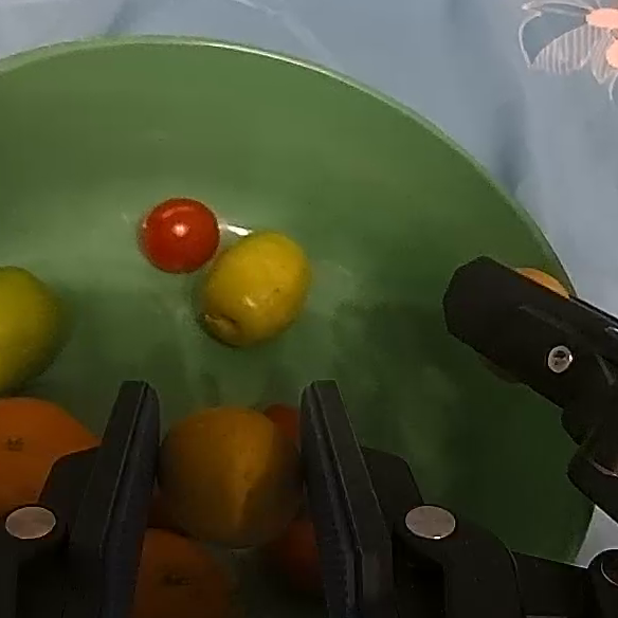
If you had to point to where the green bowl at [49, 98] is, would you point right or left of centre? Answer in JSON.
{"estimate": "left"}

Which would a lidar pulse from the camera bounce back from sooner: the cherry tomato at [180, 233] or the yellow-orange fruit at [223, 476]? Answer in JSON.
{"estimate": "the yellow-orange fruit"}

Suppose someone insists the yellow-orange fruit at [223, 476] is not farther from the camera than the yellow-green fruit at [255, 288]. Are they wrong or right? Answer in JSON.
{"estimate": "right"}

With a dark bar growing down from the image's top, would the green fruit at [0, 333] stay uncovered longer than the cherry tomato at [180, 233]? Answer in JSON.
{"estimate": "yes"}

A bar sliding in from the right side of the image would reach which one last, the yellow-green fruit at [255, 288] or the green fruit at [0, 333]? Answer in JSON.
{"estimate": "the green fruit"}

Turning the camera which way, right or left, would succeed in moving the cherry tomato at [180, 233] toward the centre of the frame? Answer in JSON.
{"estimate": "left"}

